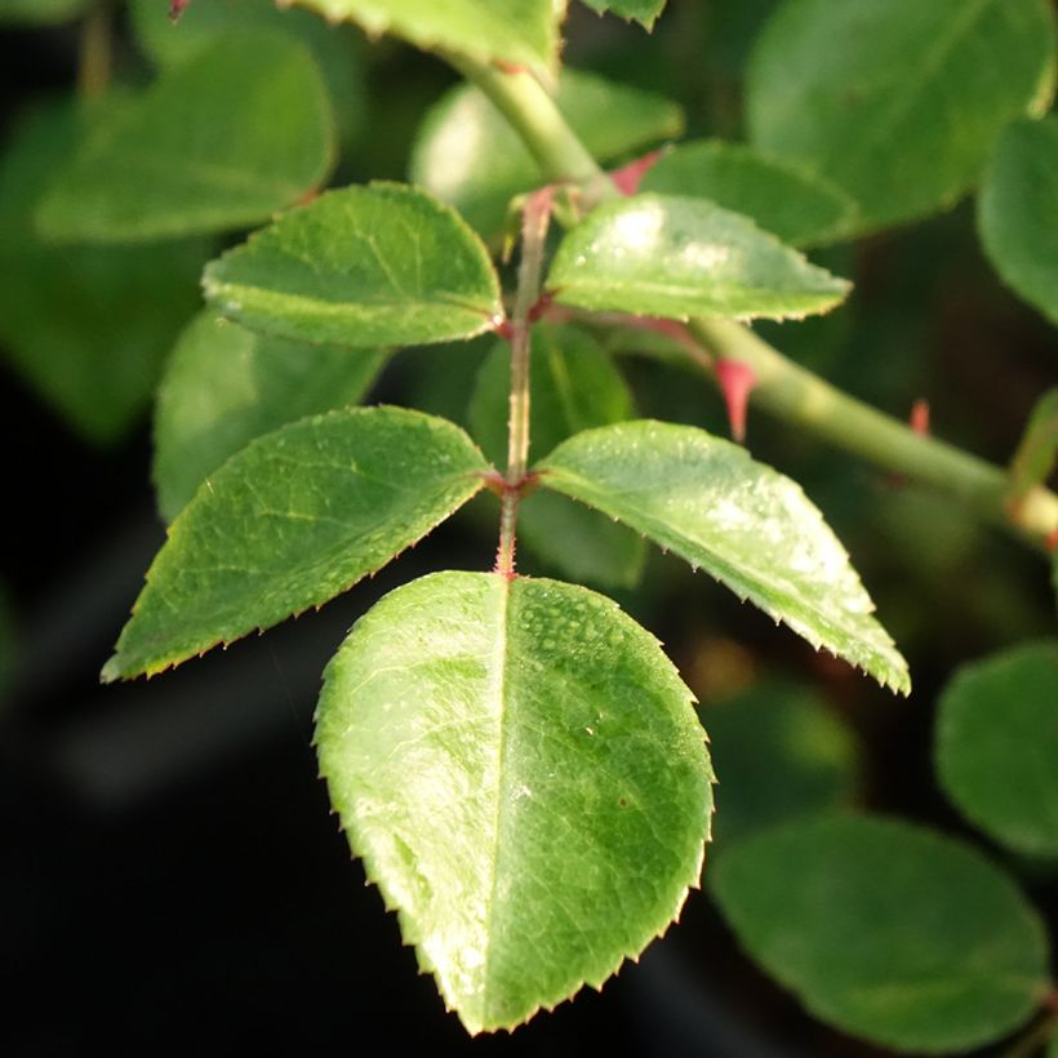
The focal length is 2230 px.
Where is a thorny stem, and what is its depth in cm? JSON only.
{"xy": [519, 365], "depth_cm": 17.4}
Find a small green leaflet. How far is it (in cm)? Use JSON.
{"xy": [514, 782], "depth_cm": 15.0}
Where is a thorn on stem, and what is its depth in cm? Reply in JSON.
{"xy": [736, 392], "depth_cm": 18.0}
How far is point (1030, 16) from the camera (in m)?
0.214
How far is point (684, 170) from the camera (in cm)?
19.7
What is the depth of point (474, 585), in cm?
15.9
